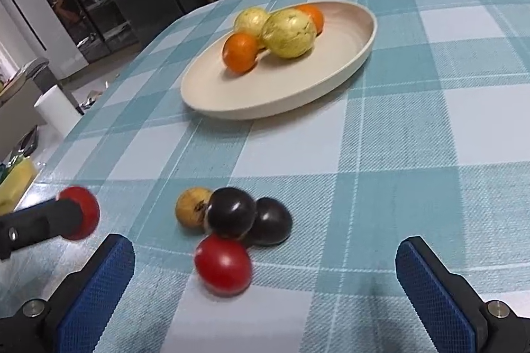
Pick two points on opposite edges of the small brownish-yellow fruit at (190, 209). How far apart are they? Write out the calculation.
Real size ≈ 2.6 cm
Edges: (186, 228), (196, 186)
Size in the image = √((196 - 186)² + (228 - 186)²) = 43 px
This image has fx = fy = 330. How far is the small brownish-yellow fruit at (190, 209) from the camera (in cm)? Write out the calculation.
Distance from the camera = focal length × real size / size in the image = 330 × 2.6 / 43 = 20.0 cm
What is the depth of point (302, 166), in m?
0.210
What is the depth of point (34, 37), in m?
2.366
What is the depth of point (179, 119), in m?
0.320
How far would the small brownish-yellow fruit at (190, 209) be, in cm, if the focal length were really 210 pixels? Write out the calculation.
Distance from the camera = focal length × real size / size in the image = 210 × 2.6 / 43 = 12.7 cm
